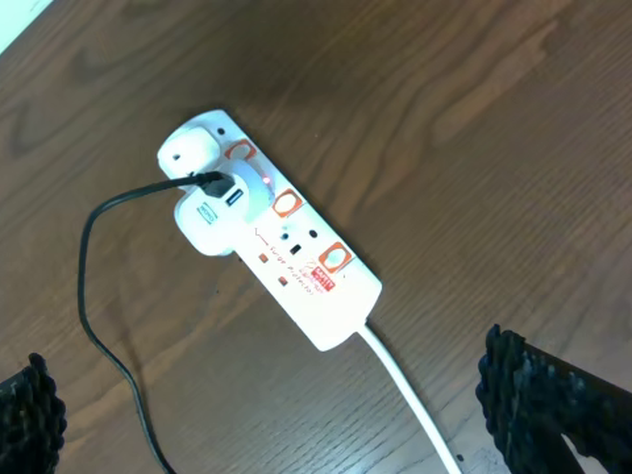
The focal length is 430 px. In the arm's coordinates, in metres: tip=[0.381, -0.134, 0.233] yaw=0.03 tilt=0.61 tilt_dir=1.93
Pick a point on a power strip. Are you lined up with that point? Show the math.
Power strip: pixel (261, 223)
Spot straight below the gripper: (324, 328)
Gap right in the image ≈ -0.046 m
Gap up in the image ≈ 0.077 m
Image right, in the arm's axes = (cos(yaw), sin(yaw)) = (cos(0.03), sin(0.03)) = (1.000, 0.030)
Image up, in the arm's axes = (-sin(yaw), cos(yaw)) = (-0.030, 1.000)
Move = gap right · image right + gap up · image up = -0.046 · (1.000, 0.030) + 0.077 · (-0.030, 1.000) = (-0.048, 0.076) m
Target = tip + move = (0.381, -0.134) + (-0.048, 0.076) = (0.333, -0.058) m
Distance to move = √((-0.048)² + 0.076²) = 0.090 m
Lined up (within 0.02 m)? 0.090 ≥ 0.02, so no
